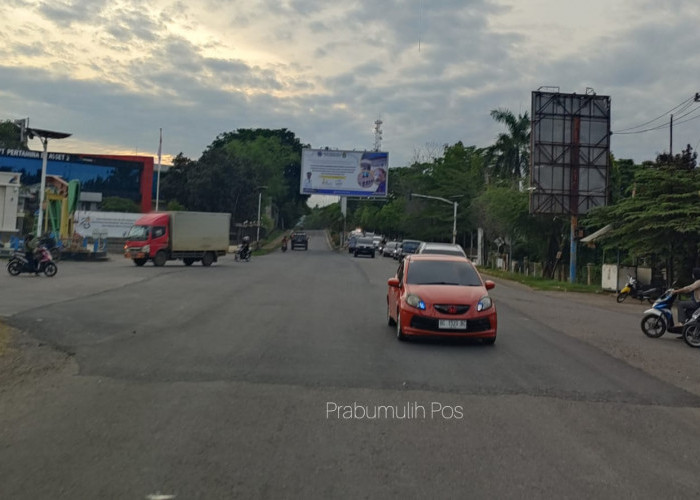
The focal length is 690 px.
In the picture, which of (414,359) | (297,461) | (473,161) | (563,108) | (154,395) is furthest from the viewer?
(473,161)

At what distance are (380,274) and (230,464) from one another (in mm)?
26842

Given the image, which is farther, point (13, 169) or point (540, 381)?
point (13, 169)

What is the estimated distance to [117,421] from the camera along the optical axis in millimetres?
6316

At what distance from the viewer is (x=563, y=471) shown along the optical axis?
17.2ft

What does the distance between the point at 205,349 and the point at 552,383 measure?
4.85 m

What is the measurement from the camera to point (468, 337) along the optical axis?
35.9 feet

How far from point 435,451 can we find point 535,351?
563 centimetres

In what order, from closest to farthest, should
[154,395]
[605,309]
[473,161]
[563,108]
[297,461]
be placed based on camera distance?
[297,461] → [154,395] → [605,309] → [563,108] → [473,161]

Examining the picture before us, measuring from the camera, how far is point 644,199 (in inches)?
994

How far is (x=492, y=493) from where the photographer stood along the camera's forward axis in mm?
4750

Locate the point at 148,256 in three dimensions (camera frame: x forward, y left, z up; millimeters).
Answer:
(32594, 9495, -306)

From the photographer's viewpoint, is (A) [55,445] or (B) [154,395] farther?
(B) [154,395]

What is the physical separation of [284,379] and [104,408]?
2.16 meters

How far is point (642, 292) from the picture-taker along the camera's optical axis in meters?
23.4

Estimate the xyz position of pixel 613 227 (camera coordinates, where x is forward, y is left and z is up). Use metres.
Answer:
(27.33, -10.41, 0.89)

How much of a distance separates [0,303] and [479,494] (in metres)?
13.4

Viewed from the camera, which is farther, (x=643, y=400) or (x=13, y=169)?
(x=13, y=169)

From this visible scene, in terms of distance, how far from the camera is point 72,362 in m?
9.01

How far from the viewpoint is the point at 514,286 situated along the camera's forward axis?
31.1 m

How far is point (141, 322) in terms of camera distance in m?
12.7

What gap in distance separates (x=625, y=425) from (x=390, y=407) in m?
2.26

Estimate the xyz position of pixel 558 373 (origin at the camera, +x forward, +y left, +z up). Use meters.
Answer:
(9.04, -2.72, -1.61)
